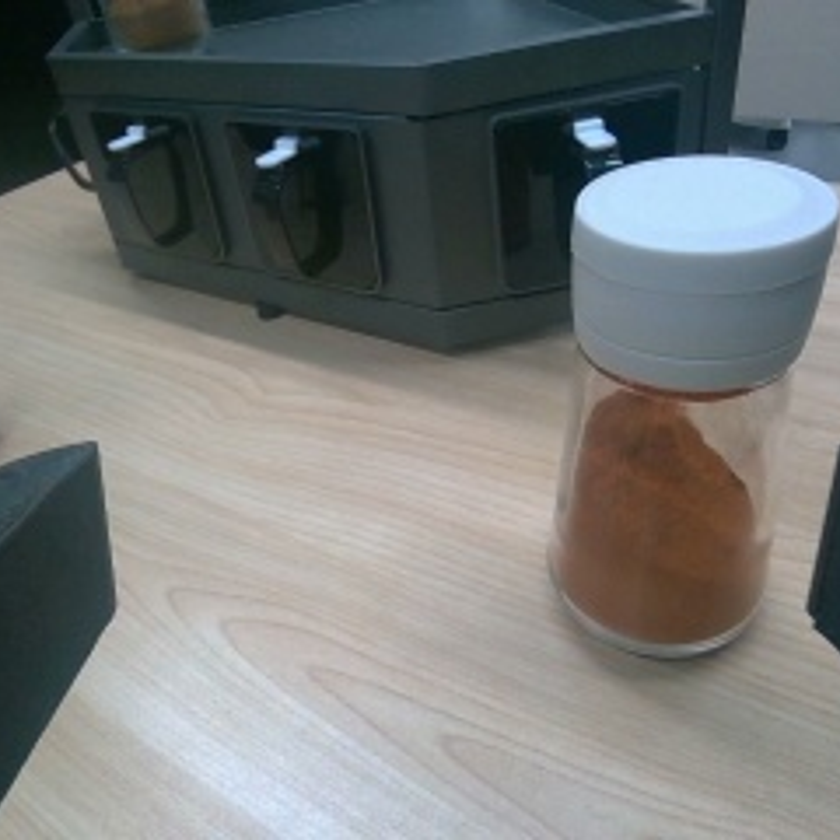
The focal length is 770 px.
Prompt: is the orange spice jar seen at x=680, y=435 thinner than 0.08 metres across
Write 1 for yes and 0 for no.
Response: 1

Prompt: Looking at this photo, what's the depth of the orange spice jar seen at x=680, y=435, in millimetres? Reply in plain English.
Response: Looking through the camera, the orange spice jar seen at x=680, y=435 is about 179 millimetres away.

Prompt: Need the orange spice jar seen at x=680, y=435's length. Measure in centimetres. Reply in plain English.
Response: Along its longest axis, the orange spice jar seen at x=680, y=435 measures 13.3 centimetres.

